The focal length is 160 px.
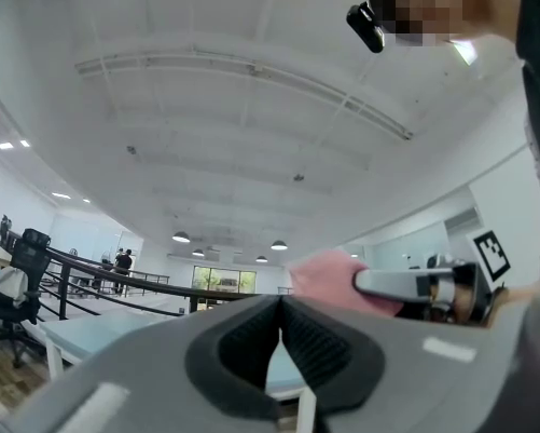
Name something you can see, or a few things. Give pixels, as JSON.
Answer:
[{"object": "pink cloth", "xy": [329, 279]}]

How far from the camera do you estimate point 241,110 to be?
248.9 centimetres

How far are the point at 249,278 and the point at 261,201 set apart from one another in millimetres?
3680

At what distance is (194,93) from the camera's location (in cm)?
213.6

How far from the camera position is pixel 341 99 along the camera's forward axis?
6.498ft

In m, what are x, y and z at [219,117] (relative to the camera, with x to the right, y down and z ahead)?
(-0.927, -1.791, 2.610)

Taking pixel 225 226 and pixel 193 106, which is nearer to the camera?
pixel 193 106

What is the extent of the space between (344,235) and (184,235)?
4596mm

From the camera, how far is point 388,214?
2.819m

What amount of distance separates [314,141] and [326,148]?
31.9cm

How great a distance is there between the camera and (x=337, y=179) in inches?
163.43

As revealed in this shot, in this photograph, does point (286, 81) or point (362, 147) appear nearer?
point (286, 81)

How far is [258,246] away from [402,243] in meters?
5.821

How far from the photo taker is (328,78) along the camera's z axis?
1.676 meters

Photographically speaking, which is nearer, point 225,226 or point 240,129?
point 240,129

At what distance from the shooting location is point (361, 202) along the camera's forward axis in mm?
3562

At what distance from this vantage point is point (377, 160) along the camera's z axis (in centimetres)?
308.1

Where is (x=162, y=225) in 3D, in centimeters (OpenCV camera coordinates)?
(-454.8, 36.9, 619.0)
